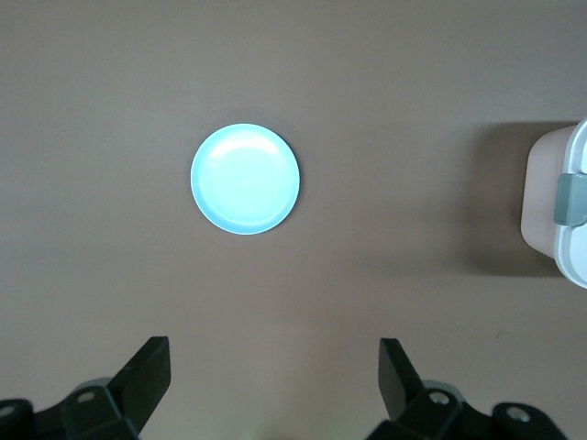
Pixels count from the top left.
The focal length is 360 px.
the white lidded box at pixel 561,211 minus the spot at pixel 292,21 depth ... -12.6 centimetres
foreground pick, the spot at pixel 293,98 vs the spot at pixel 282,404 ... the spot at pixel 293,98
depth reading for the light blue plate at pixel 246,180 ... 60.8 centimetres
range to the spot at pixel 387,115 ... 58.2 centimetres
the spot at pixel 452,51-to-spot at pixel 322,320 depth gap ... 8.7 centimetres
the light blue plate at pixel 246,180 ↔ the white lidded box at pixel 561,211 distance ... 45.4 centimetres
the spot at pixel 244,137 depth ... 59.4 centimetres
